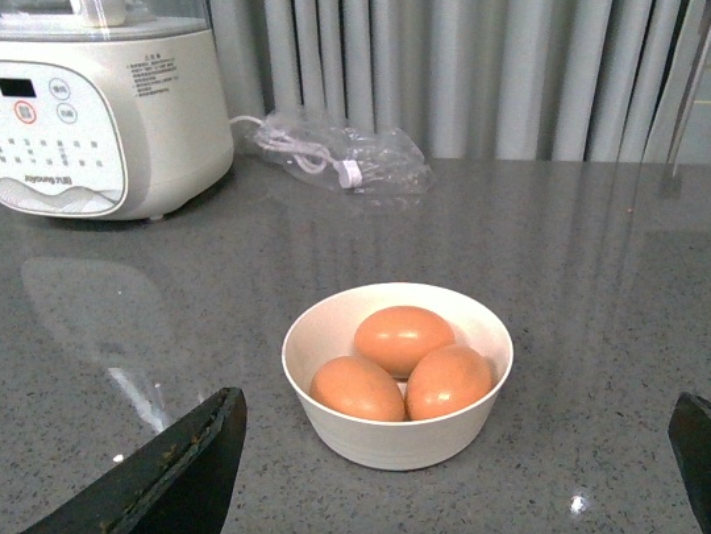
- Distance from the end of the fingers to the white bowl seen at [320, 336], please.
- Approximately 205 mm.
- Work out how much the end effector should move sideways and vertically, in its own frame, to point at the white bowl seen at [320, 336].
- 58 mm to the left; 102 mm down.
